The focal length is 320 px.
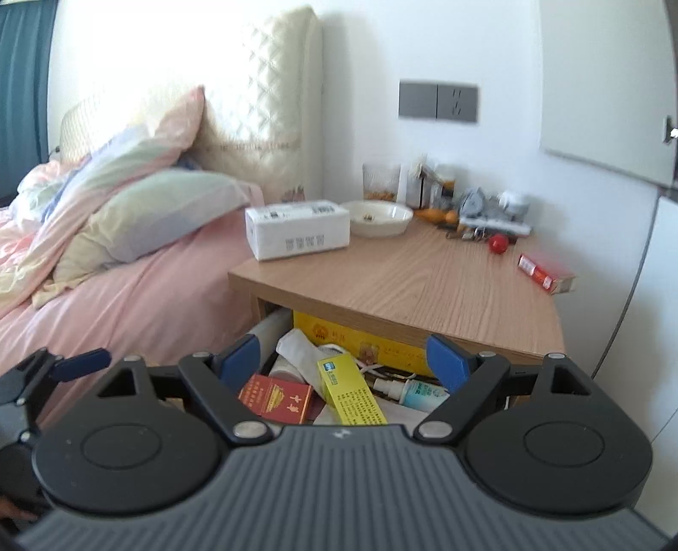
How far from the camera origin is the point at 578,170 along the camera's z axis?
1.661ft

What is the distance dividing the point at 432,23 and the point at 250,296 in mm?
671

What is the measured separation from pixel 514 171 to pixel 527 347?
480 millimetres

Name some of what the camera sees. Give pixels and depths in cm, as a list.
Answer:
- red pack (544, 276): 35.0 cm
- desk (423, 280): 38.0 cm
- yellow box (350, 389): 31.3 cm

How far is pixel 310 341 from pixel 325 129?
1.782 ft

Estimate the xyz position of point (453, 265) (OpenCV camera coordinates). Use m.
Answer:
(0.158, -0.014, 0.419)

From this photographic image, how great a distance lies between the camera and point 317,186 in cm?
76.7

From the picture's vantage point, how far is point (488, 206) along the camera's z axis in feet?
1.895

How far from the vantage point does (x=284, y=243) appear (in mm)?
421

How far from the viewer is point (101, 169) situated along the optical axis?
1.587 ft

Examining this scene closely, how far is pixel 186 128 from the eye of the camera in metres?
0.665

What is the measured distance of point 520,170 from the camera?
574 mm

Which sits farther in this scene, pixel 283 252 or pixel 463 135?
pixel 463 135

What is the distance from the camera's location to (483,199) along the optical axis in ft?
1.847

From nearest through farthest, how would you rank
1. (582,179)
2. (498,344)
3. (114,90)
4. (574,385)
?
1. (574,385)
2. (498,344)
3. (582,179)
4. (114,90)

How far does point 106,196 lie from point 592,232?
1010 mm

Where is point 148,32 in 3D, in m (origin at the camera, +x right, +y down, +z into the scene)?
(-0.768, -0.953, 0.802)

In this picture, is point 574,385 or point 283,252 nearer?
point 574,385
